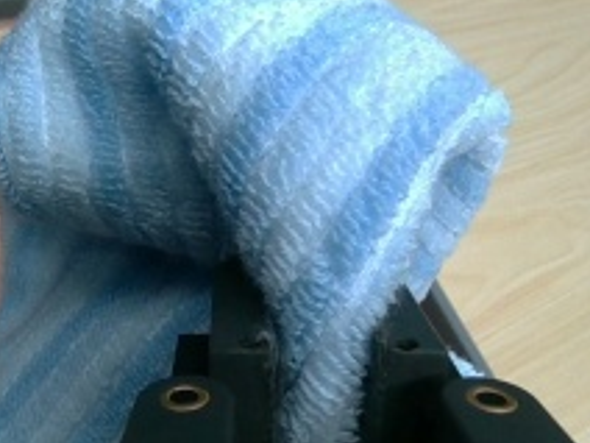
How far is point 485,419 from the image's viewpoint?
0.227 feet

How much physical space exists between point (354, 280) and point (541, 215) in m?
0.329

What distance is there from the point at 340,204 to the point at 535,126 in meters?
0.379

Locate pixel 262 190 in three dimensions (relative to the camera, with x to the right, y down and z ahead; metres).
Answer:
(-0.005, -0.004, 0.087)

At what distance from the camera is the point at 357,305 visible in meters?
0.084

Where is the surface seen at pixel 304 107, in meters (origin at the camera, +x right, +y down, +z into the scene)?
(0.001, -0.016, 0.089)

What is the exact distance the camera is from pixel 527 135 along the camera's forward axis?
41.9 centimetres

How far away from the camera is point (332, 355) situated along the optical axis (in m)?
0.083

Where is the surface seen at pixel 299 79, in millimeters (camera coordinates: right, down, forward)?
(0, -21, 90)

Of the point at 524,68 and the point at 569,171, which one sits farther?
the point at 524,68

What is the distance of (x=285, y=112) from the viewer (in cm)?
8.8

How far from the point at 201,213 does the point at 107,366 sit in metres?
0.037

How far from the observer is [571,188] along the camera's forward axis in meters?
0.405

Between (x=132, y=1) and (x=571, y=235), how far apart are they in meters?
0.347

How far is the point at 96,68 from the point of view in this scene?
10.1cm

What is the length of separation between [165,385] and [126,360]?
0.136 feet

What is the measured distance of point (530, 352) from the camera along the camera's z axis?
0.322 m

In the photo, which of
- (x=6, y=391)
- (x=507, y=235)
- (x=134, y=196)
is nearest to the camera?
(x=134, y=196)

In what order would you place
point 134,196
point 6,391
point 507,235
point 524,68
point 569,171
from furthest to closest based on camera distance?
point 524,68, point 569,171, point 507,235, point 6,391, point 134,196

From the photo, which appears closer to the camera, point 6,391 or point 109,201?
point 109,201

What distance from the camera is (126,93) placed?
9.9 cm

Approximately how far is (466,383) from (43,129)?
0.080 metres

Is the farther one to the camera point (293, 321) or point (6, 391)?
point (6, 391)
